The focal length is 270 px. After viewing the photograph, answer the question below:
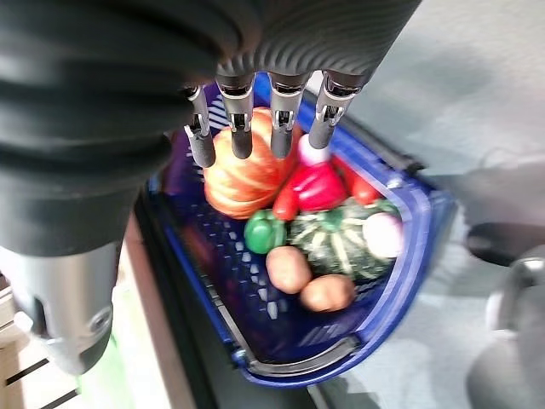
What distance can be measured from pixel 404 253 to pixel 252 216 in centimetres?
30.5

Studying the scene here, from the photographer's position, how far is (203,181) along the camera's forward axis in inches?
23.71

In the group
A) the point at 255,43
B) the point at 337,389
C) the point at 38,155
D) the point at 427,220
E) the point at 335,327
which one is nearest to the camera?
the point at 38,155

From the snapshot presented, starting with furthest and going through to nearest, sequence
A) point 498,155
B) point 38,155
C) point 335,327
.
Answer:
point 498,155, point 335,327, point 38,155

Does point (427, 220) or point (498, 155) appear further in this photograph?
point (498, 155)

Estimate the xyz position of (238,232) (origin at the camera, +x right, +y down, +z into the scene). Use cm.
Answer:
(-4.5, 3.2, 56.9)

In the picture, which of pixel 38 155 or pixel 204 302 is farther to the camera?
pixel 204 302

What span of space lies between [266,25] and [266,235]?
45.6 centimetres

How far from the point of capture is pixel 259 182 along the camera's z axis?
1.594 ft

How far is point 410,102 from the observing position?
1.931 feet

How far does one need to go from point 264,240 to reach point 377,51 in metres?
0.44

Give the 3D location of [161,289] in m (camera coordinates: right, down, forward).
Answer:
(-0.149, 0.110, 0.411)

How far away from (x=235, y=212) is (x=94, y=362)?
17.56 inches

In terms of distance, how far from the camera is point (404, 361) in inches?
23.65

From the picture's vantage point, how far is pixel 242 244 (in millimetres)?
548

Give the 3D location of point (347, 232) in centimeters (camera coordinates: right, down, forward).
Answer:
(15.6, 2.7, 48.0)

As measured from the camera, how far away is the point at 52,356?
0.07 m

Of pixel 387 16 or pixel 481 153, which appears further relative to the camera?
pixel 481 153

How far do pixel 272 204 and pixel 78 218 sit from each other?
48.3 centimetres

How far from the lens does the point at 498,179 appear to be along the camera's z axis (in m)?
0.50

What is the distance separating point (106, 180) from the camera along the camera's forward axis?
5.3cm

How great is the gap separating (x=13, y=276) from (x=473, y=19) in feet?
2.53

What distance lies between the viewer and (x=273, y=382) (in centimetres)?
32.2
